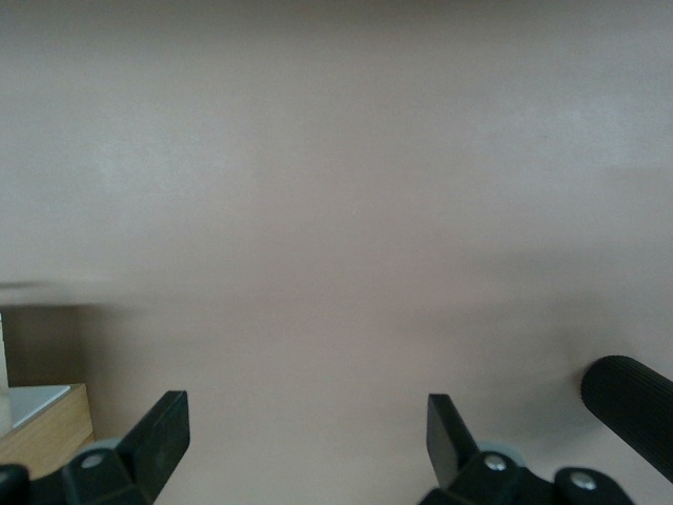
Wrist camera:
<question>Tell me the distance from the viewpoint to the surface at (469, 118). Report lengths in inches.</question>
<answer>20.4 inches</answer>
<question>For this image, determine the depth of the dark ribbed cylinder at pixel (631, 405). Report lengths in inches.</question>
<answer>19.2 inches</answer>
<question>what is distance between the dark ribbed cylinder at pixel (631, 405) and the surface at (469, 118)
Report lengths in inches.</question>
<answer>15.9 inches</answer>
<question>If you stretched a string from the surface at (487, 437) straight to the surface at (604, 248), how long would it be (inches)?</question>
<answer>12.3 inches</answer>
<question>I want to know how far the surface at (528, 165) is from the camera. Report lengths in inches.</question>
<answer>20.8 inches</answer>
